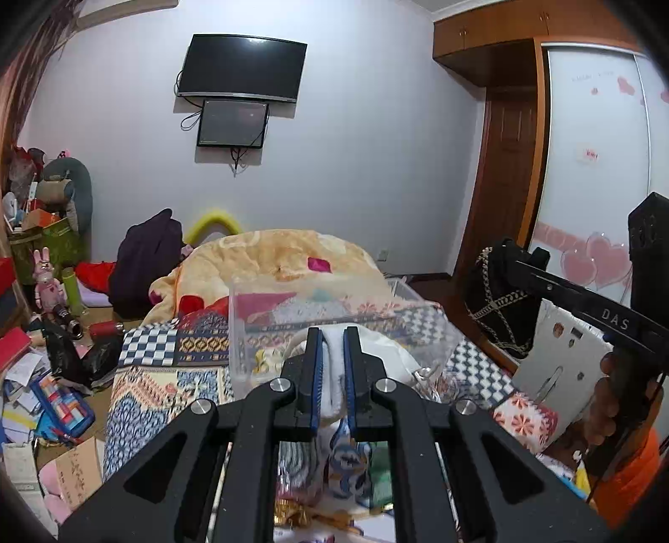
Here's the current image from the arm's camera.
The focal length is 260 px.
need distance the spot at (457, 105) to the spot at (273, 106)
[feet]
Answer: distance from the spot at (457, 105) to the spot at (273, 106) is roughly 5.4 ft
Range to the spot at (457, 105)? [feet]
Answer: Measured from the camera, the spot at (457, 105) is 5.9 ft away.
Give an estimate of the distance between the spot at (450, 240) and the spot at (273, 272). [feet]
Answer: The direct distance between the spot at (450, 240) and the spot at (273, 272) works out to 6.8 ft.
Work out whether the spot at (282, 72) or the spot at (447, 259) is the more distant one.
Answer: Between the spot at (282, 72) and the spot at (447, 259), the one lying at greater depth is the spot at (447, 259).
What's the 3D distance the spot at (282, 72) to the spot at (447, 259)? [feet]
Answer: The actual distance between the spot at (282, 72) and the spot at (447, 259) is close to 7.3 ft.
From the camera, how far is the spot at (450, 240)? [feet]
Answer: In this image, the depth of the spot at (450, 240) is roughly 7.8 ft.
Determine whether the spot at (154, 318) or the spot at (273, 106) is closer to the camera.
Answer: Checking the spot at (154, 318) against the spot at (273, 106), the one with less depth is the spot at (154, 318).
